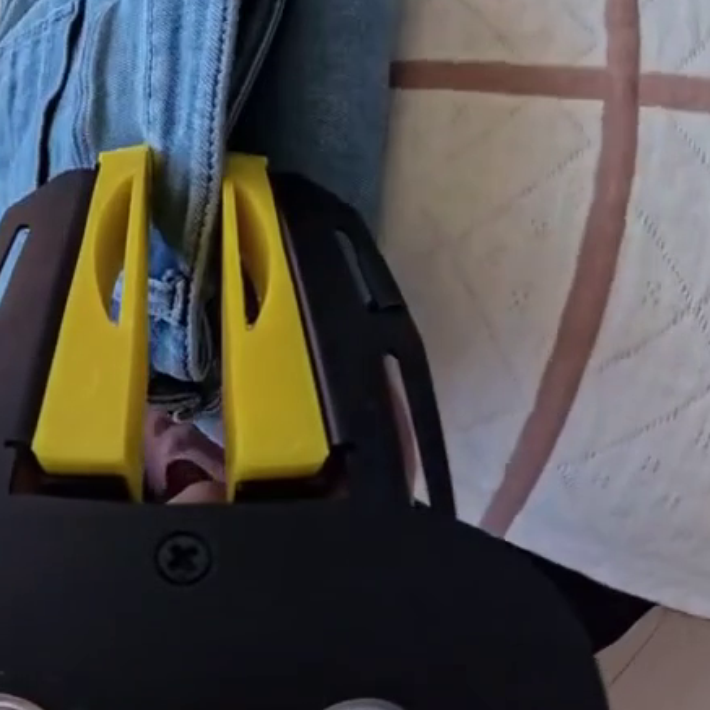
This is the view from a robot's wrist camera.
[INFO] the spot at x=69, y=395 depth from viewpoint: 6.1 cm
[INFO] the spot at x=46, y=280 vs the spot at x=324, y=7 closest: the spot at x=46, y=280
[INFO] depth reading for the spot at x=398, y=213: 14.4 cm
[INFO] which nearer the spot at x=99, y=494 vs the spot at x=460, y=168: the spot at x=99, y=494
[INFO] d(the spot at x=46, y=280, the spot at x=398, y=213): 10.8 cm
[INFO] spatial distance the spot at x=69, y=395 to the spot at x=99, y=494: 1.6 cm
